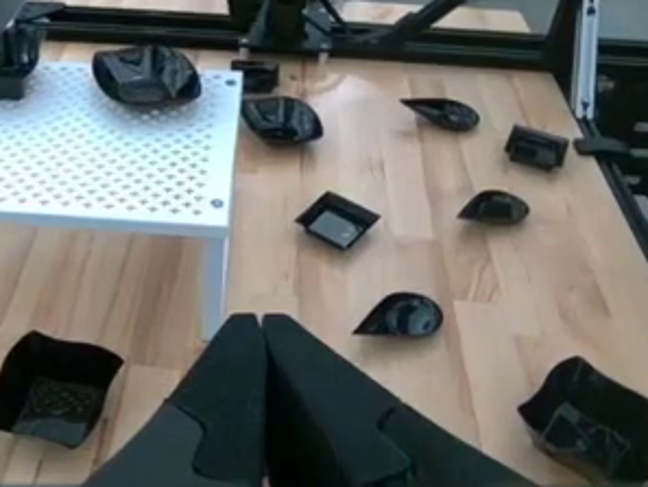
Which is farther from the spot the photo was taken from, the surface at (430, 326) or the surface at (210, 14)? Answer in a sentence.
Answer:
Ranking the surface at (430, 326) and the surface at (210, 14) by depth, the farther comes out as the surface at (210, 14).
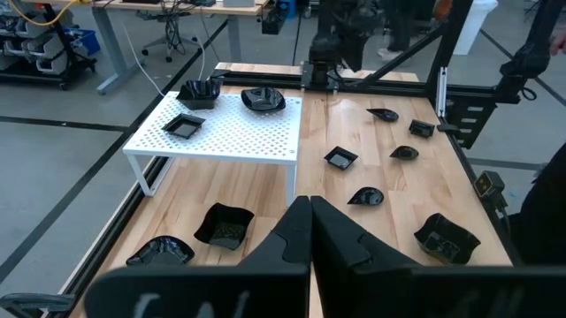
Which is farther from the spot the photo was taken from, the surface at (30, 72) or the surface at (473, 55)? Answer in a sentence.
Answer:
Ranking the surface at (30, 72) and the surface at (473, 55) by depth, the farther comes out as the surface at (473, 55).
